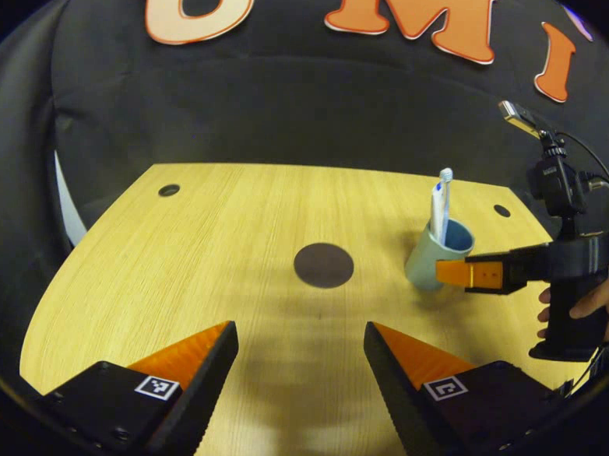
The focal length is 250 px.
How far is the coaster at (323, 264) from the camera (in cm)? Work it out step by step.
Physical size ≈ 8.2 cm
Edge pixels: (293, 265), (353, 265)
Apparent size = 353 - 293 = 60 px
Distance from the camera = focal length · physical size / apparent size = 250 · 8.2 / 60 = 34.2 cm
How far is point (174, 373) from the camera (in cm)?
7.5
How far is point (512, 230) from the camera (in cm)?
40.3
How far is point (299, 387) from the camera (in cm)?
19.4
